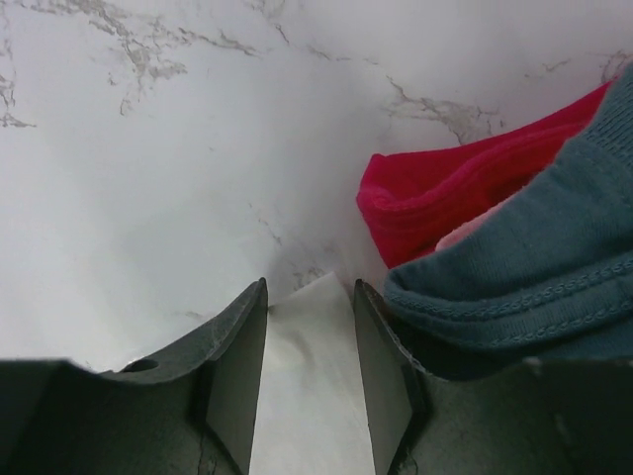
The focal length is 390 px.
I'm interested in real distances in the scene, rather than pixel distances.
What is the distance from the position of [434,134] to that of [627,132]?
66mm

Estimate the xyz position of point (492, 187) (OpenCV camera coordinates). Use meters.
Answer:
(0.054, -0.015, 0.117)

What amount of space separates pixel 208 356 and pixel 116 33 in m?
0.14

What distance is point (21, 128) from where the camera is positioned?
0.17 metres

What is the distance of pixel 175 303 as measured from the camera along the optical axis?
0.17 metres

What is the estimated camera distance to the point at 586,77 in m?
0.13

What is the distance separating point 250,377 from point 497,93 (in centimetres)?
12.7

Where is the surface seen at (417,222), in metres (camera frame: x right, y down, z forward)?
(0.031, -0.005, 0.114)

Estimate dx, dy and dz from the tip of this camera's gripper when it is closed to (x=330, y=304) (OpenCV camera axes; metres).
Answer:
(0.008, 0.006, 0.007)

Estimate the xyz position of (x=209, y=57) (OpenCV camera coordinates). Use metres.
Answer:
(-0.041, -0.070, 0.150)

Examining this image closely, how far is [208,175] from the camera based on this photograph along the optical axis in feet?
0.51

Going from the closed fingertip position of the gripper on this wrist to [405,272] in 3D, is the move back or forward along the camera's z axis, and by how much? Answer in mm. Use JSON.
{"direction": "back", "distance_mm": 50}

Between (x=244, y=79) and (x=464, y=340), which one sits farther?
(x=244, y=79)

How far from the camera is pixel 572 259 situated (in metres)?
0.08

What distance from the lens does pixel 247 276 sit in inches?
6.27

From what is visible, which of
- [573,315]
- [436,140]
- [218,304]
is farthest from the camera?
[218,304]

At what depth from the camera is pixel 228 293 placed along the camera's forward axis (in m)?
0.16

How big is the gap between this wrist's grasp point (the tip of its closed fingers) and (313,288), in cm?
0.7

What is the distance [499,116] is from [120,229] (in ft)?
0.52

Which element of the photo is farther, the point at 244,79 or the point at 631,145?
the point at 244,79

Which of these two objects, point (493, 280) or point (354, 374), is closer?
point (493, 280)

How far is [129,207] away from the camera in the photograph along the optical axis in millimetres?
163

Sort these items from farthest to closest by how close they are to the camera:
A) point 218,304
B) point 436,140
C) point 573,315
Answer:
point 218,304 → point 436,140 → point 573,315

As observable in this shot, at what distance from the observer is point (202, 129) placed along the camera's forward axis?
6.06 inches

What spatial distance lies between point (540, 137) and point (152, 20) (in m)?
0.15

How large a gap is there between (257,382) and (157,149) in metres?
0.10

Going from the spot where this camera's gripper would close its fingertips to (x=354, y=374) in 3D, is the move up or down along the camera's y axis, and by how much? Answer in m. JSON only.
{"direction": "down", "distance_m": 0.035}
